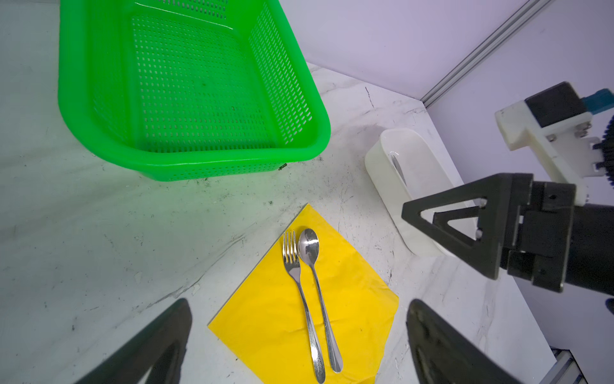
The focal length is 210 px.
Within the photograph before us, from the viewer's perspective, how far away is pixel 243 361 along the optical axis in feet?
0.73

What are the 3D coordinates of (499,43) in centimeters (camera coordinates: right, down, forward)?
(54.3, -37.5, 59.2)

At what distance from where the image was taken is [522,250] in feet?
0.47

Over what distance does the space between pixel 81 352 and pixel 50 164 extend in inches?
6.90

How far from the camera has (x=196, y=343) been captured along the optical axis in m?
0.22

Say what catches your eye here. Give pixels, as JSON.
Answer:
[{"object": "knife", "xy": [397, 166]}]

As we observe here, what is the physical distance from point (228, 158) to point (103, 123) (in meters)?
0.11

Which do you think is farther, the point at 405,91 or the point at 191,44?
the point at 405,91

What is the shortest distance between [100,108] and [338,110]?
0.41 m

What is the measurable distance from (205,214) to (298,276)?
0.464 feet

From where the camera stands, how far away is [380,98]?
0.61 meters

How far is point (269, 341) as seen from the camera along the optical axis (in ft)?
0.80

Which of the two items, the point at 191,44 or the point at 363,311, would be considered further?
the point at 191,44

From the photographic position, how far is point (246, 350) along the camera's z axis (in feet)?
0.75

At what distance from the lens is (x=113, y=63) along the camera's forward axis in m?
0.26

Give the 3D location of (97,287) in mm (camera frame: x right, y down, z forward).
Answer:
(-191, 86, 201)

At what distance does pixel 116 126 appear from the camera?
0.23 m

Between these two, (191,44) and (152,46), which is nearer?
(152,46)
